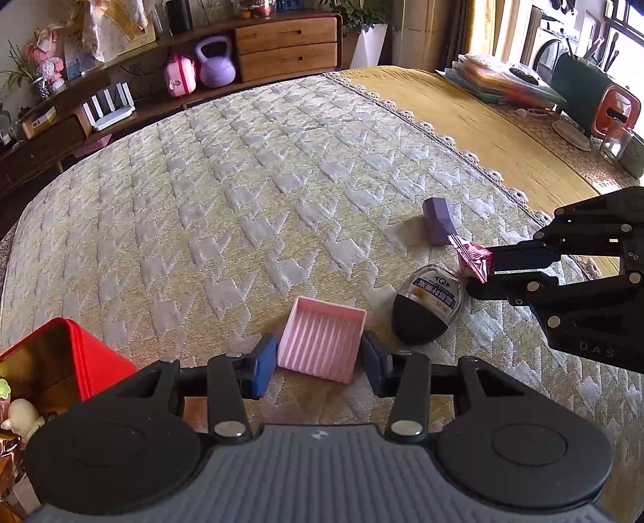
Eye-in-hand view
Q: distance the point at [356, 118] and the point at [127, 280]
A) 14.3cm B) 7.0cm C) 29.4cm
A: C
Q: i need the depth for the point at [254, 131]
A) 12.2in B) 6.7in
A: A
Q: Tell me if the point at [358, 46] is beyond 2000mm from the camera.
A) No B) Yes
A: A
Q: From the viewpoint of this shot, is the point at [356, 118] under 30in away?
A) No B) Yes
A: B
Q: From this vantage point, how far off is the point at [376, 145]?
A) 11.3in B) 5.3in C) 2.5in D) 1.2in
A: A
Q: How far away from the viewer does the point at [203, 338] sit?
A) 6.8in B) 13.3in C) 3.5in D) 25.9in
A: A
